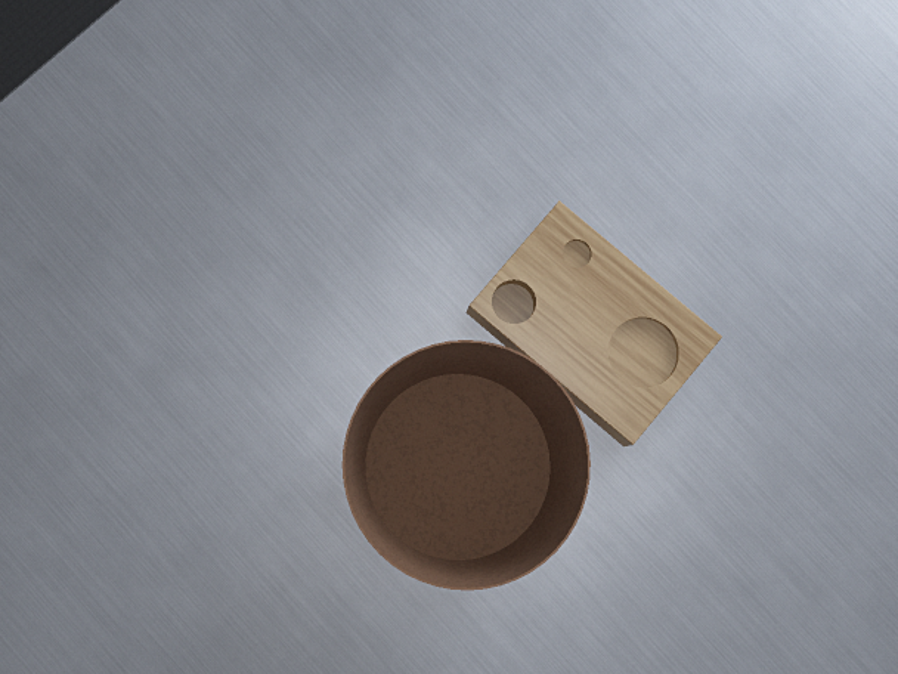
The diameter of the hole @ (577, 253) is 1.6 centimeters.
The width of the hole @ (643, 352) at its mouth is 3.9 centimeters.
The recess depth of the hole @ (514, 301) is 1.5 centimeters.
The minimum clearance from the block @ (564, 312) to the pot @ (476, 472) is 1.5 centimeters.
